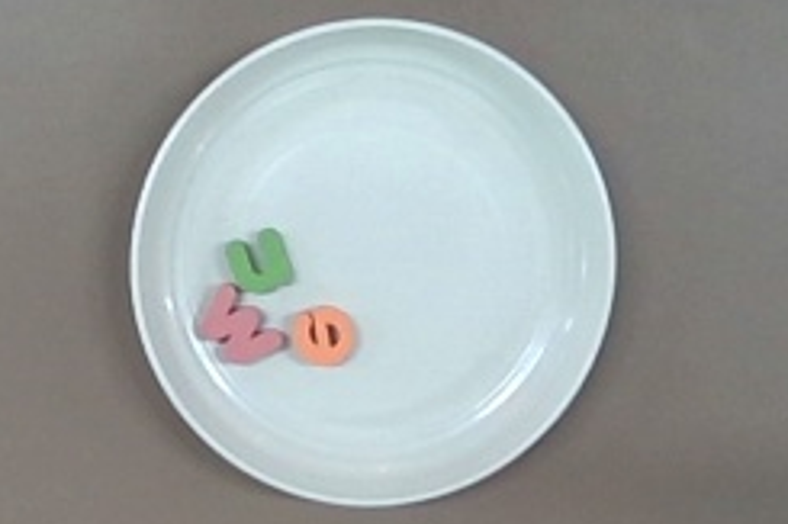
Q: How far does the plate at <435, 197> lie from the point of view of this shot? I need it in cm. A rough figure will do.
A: 52cm.
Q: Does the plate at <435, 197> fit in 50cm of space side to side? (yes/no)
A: Yes.
